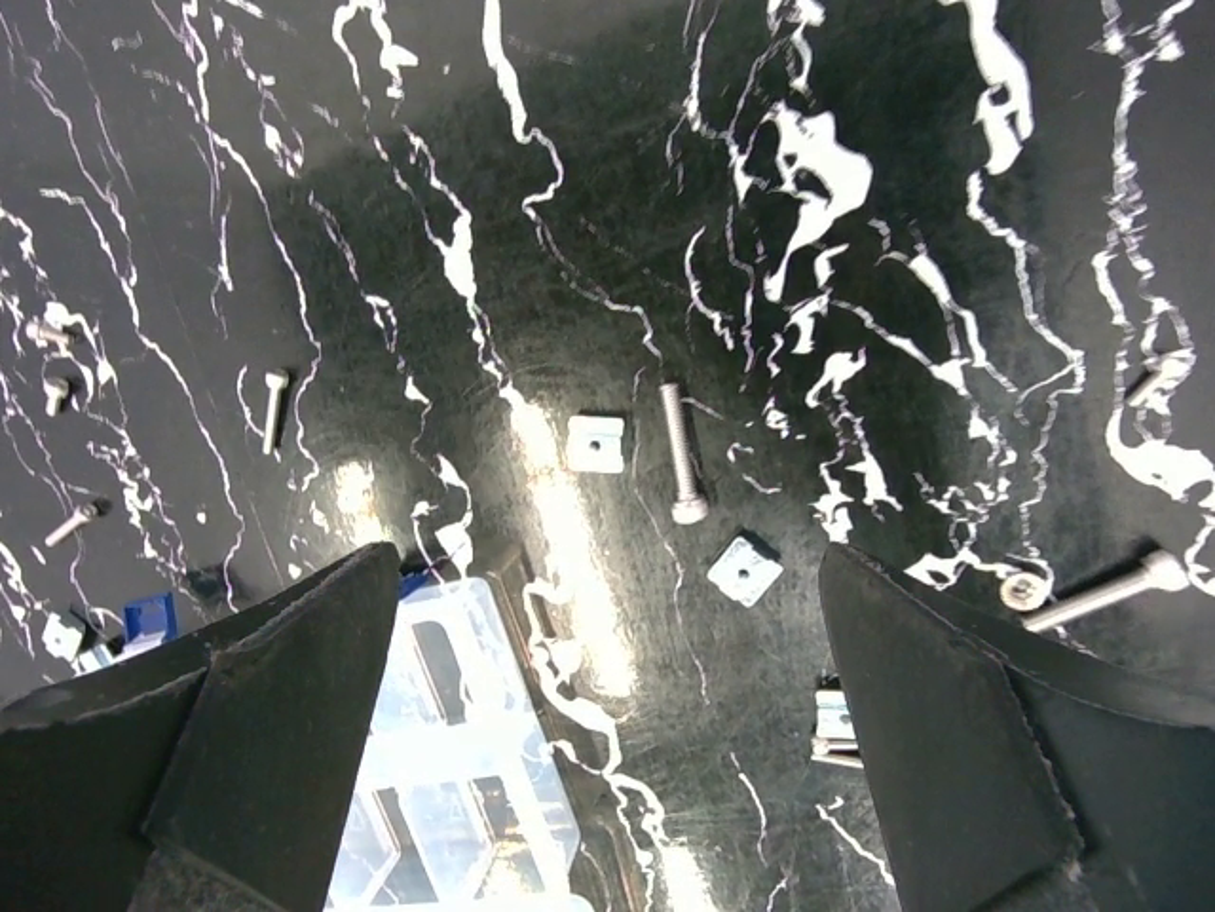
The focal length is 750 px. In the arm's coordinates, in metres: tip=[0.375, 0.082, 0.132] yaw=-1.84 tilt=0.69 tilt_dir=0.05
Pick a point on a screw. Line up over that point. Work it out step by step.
Screw: at (690, 508)
Going straight down, the gripper lands at: (696, 448)
Gap right in the image ≈ -0.001 m
Gap up in the image ≈ -0.020 m
Image right, in the arm's axes = (cos(yaw), sin(yaw)) = (cos(-1.84), sin(-1.84)) = (-0.266, -0.964)
Image up, in the arm's axes = (-sin(yaw), cos(yaw)) = (0.964, -0.266)
Move = gap right × image right + gap up × image up = -0.001 × (-0.266, -0.964) + (-0.020) × (0.964, -0.266) = (-0.019, 0.006) m
Goal = tip + move = (0.375, 0.082) + (-0.019, 0.006) = (0.356, 0.088) m
Length of the move = √((-0.019)² + 0.006²) = 0.01992 m
Lined up before the move (within 0.02 m)? 0.01992 < 0.02, so yes
